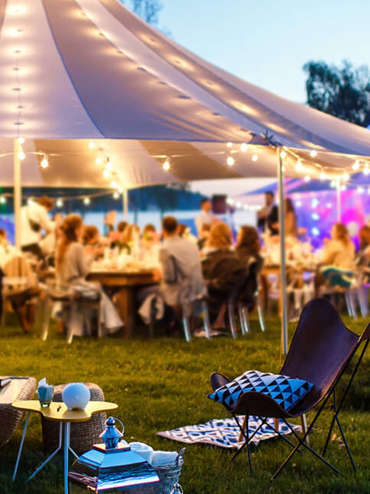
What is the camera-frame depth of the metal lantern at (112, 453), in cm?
309.0
